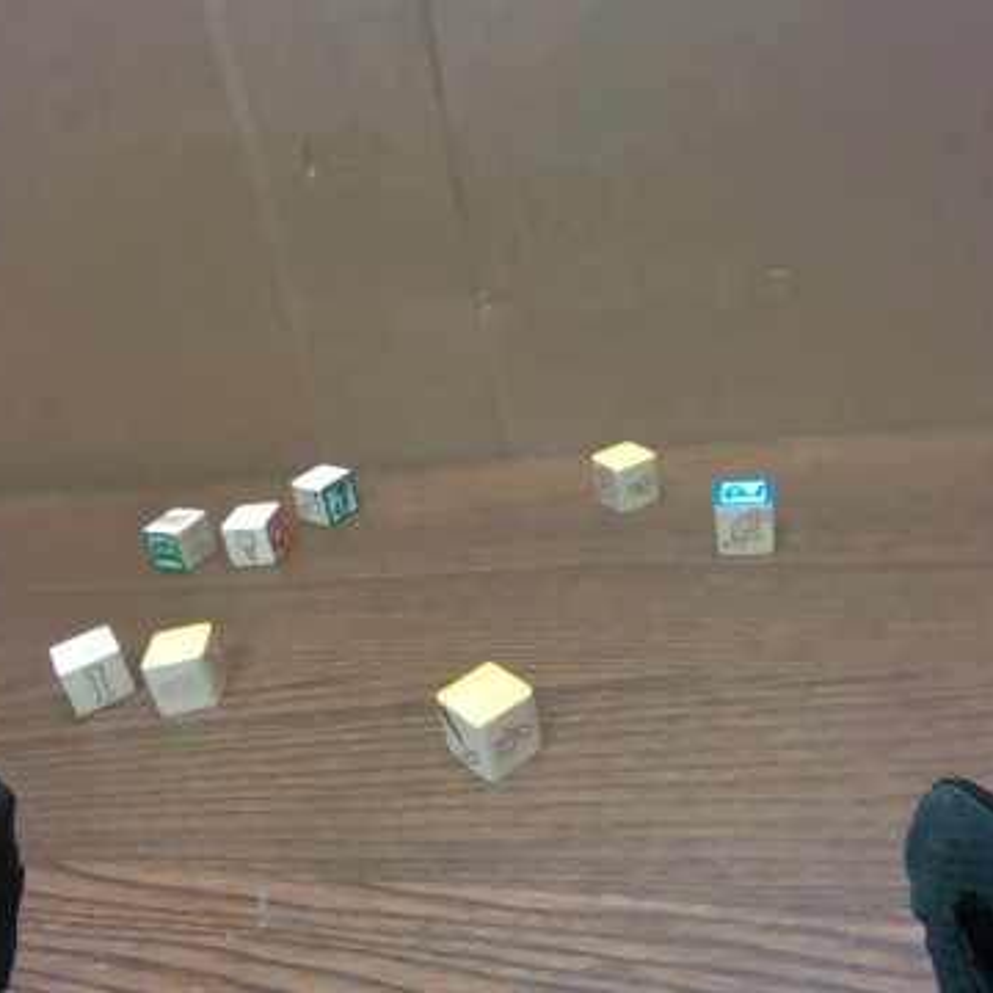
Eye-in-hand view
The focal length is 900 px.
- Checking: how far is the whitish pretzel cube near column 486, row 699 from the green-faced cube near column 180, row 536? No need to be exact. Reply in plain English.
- approx 290 mm
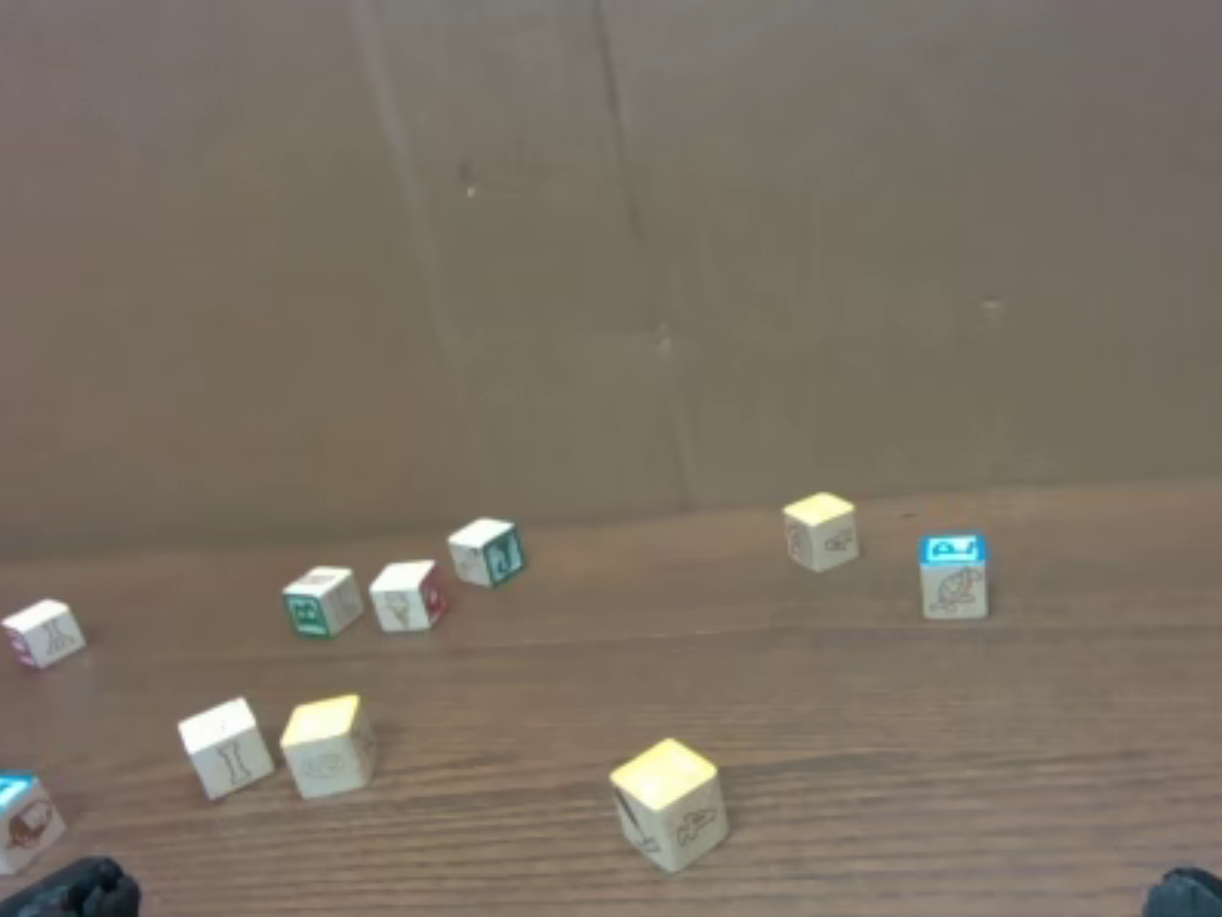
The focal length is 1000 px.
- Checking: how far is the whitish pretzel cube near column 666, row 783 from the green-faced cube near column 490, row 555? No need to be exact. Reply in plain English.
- approx 268 mm
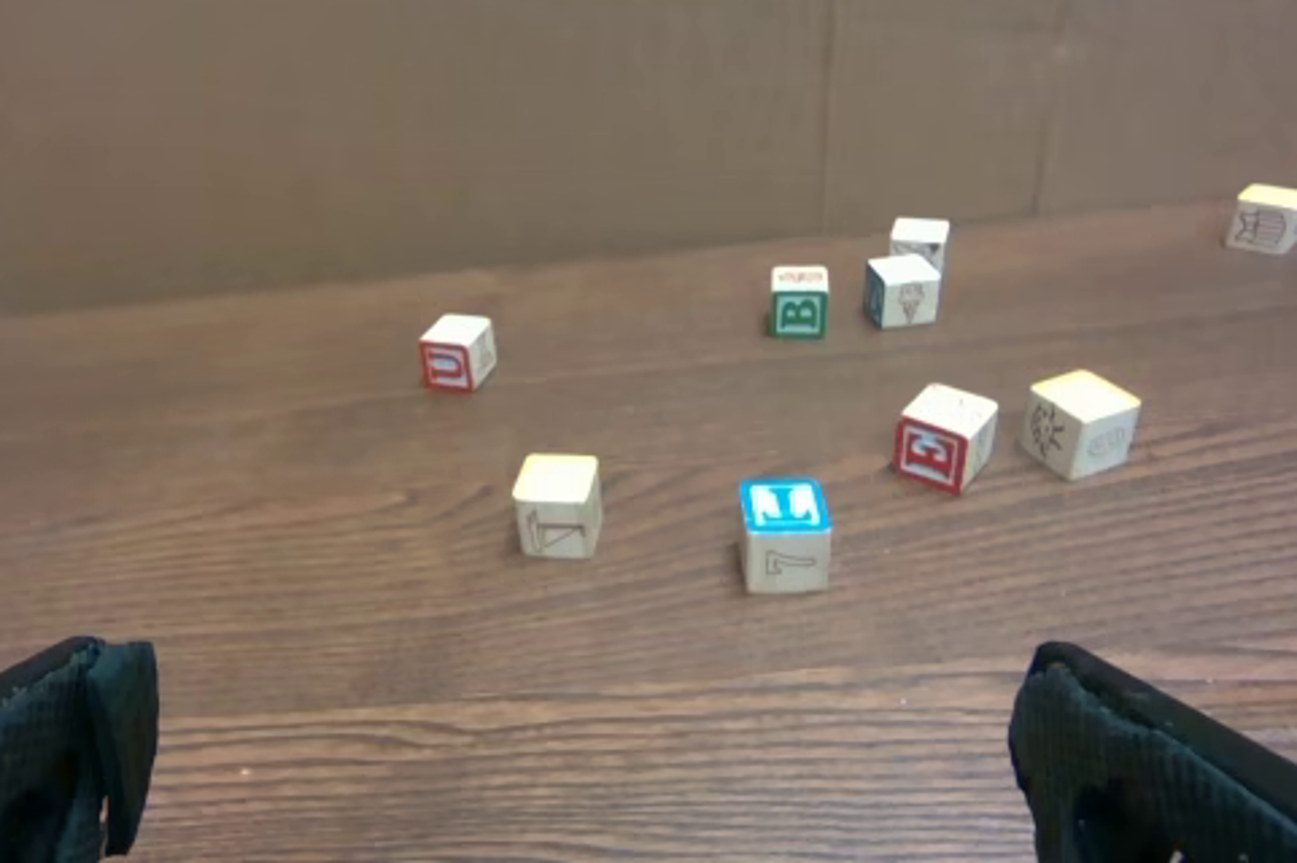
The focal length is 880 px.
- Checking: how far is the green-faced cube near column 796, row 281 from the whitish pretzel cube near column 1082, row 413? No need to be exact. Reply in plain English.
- approx 164 mm
